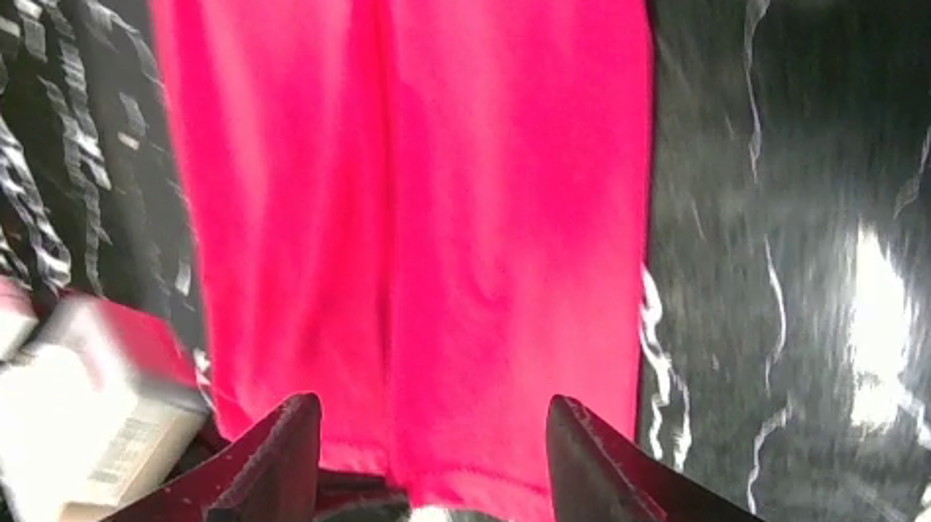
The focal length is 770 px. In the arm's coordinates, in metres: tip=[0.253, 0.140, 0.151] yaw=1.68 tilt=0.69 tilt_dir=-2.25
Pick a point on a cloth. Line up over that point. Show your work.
Cloth: pixel (403, 38)
Spot straight below the gripper: (644, 227)
Gap right in the picture ≈ -0.089 m
Gap up in the picture ≈ 0.059 m
Picture right, in the arm's axes = (cos(yaw), sin(yaw)) = (cos(1.68), sin(1.68)) = (-0.109, 0.994)
Picture up, in the arm's axes = (-sin(yaw), cos(yaw)) = (-0.994, -0.109)
Move = gap right × picture right + gap up × picture up = -0.089 × (-0.109, 0.994) + 0.059 × (-0.994, -0.109) = (-0.049, -0.095) m
Goal = tip + move = (0.253, 0.140) + (-0.049, -0.095) = (0.204, 0.045) m
Length of the move = √((-0.049)² + (-0.095)²) = 0.107 m
Lined up to begin with (within 0.02 m)? 0.107 ≥ 0.02, so no
